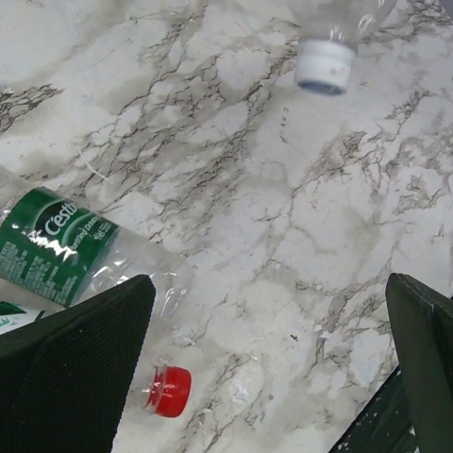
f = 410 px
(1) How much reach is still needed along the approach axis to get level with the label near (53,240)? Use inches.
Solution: 2.9
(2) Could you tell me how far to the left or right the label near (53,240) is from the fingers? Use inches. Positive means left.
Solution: +5.3
